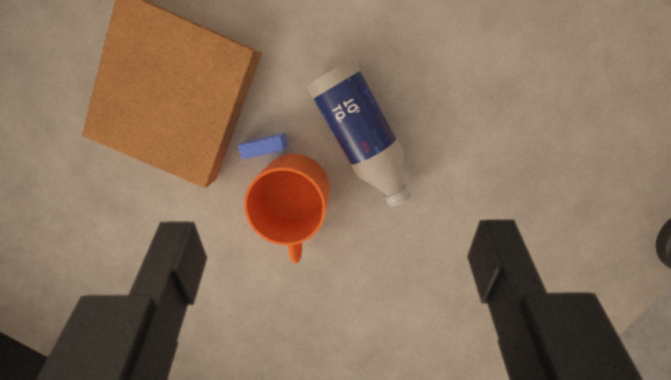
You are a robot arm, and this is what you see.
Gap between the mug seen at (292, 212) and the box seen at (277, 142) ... 1.0 centimeters
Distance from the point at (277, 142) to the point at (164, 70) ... 14.6 centimeters
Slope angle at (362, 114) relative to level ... 20 degrees
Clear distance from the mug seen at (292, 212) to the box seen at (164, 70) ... 5.2 centimeters
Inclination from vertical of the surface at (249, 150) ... 90 degrees
